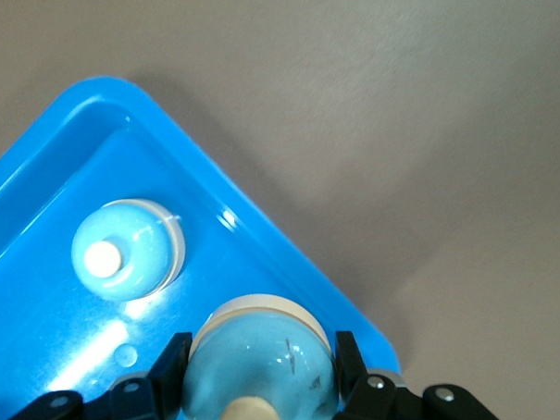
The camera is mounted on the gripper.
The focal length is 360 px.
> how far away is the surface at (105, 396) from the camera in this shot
4.5 inches
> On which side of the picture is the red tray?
The tray is blue rather than red, and it is on the left side.
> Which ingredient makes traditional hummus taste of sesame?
Tahini, a paste made from sesame seeds, gives it that taste.
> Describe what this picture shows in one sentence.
Two light blue domed objects with pale rims and knobs, resembling bells, are seen with a blue tray on a plain grey-beige surface, one of them near the black gripper fingers.
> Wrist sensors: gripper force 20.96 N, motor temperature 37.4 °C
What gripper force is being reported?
The gripper force is 20.96 N.
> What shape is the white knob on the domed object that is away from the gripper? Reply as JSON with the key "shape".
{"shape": "round"}
